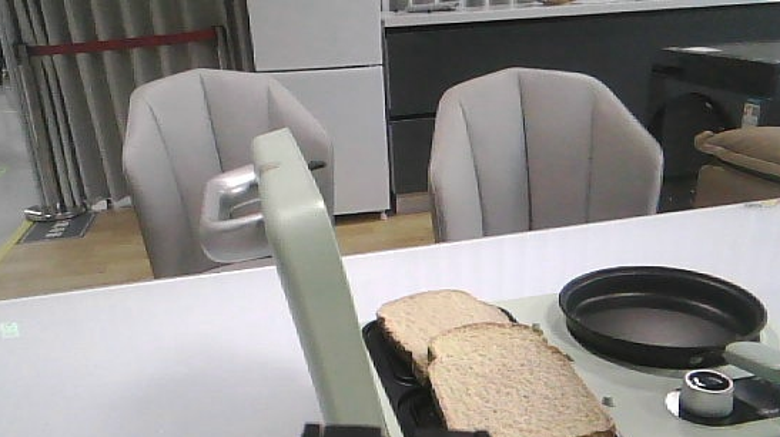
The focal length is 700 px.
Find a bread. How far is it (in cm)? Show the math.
Pixel: (501, 383)
Opposite edges: (437, 406), (580, 378)
Size in the image = √((580 - 437)² + (406 - 378)²) = 146 px
True size ≈ 10.3 cm
Depth = focal length × true size / size in the image = 700 × 10.3 / 146 = 49.4 cm
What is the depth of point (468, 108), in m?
1.404
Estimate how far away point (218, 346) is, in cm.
72.9
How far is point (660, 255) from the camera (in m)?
0.901
